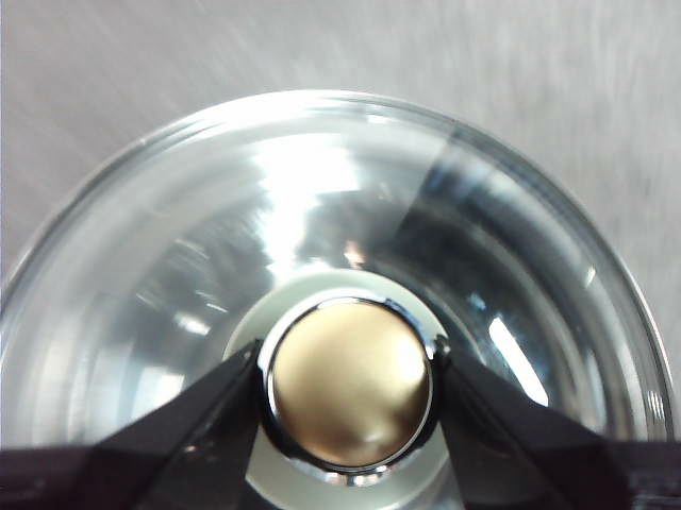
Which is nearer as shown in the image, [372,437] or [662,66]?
[372,437]

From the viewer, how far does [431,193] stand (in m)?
0.202

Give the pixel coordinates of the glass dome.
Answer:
(341, 244)

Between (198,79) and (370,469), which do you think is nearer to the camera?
(370,469)

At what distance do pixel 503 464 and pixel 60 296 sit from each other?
6.21 inches

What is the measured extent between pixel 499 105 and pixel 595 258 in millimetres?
307

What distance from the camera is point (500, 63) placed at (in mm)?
469

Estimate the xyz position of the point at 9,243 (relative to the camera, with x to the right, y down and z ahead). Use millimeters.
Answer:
(-249, -9, 356)

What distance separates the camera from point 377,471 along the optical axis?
0.334 feet

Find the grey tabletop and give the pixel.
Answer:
(532, 64)

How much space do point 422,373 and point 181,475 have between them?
0.178 feet

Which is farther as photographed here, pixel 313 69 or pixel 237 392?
pixel 313 69

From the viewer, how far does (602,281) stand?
0.176 metres

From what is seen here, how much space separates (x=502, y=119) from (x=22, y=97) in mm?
415

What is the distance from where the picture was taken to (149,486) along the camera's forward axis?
6.7cm

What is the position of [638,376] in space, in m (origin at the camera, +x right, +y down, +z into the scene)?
(0.100, 0.042, 0.168)

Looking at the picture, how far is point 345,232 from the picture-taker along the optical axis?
211mm

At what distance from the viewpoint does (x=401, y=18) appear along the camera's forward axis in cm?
47.9

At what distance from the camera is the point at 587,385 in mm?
175
